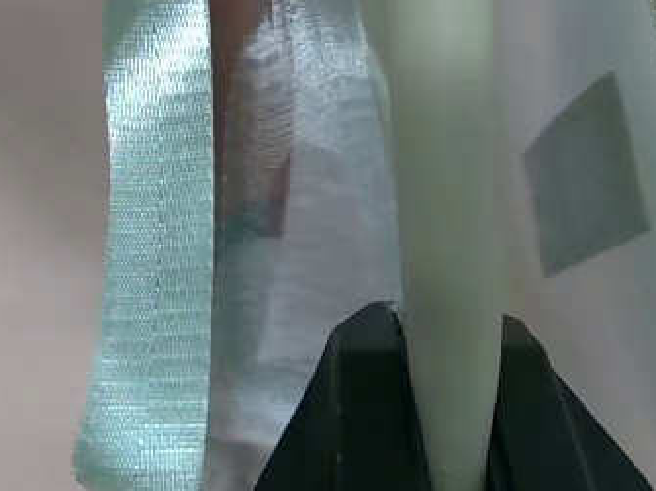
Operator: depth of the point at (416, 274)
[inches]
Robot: 2.4 inches
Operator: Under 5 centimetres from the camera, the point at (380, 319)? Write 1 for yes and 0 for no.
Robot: 0
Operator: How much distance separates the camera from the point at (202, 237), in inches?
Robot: 4.2 inches
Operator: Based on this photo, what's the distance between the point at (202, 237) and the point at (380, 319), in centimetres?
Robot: 3.5 centimetres
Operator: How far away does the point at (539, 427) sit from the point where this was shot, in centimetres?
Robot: 6.7 centimetres
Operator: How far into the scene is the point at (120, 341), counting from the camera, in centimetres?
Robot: 11.7 centimetres
